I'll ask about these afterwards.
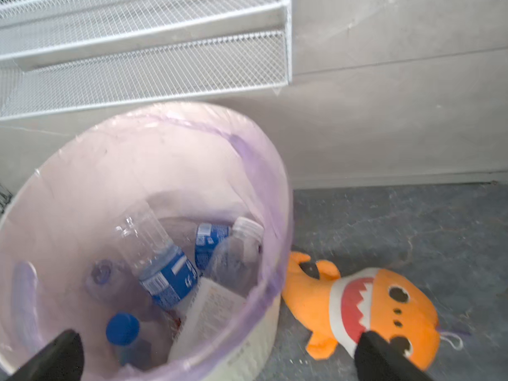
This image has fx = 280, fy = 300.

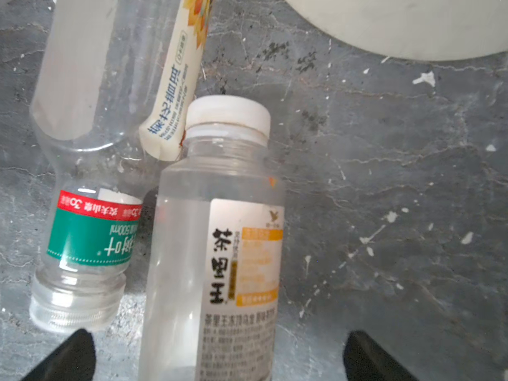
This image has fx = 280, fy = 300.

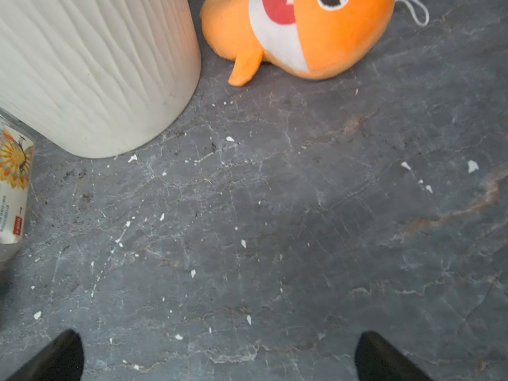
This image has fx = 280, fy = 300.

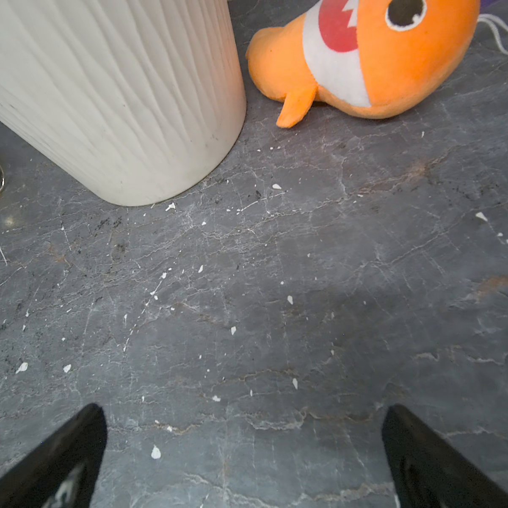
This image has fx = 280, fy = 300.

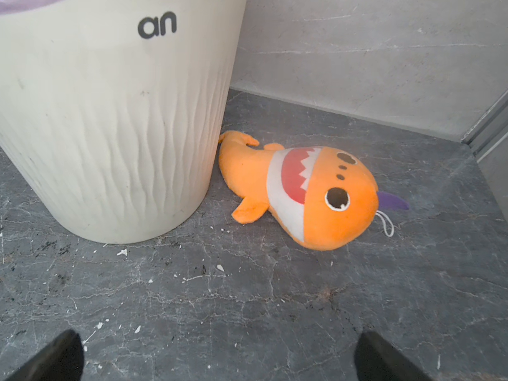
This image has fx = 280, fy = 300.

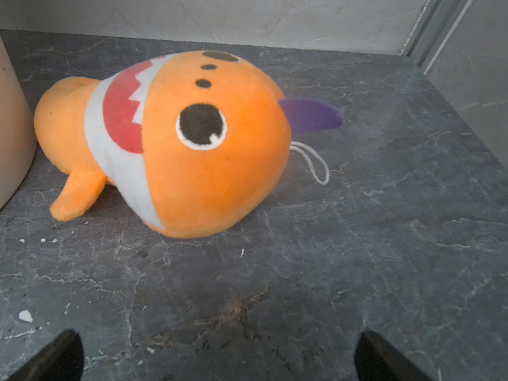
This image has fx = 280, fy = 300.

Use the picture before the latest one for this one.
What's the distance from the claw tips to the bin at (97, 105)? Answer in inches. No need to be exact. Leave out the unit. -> 6
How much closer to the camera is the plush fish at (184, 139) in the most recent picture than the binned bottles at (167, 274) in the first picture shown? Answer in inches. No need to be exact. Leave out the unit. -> 8
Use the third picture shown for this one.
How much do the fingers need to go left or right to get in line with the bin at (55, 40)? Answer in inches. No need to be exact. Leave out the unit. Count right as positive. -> -4
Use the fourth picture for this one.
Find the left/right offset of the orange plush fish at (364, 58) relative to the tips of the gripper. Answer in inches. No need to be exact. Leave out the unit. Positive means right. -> +3
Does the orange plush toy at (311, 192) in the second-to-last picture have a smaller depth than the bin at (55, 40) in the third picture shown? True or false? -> False.
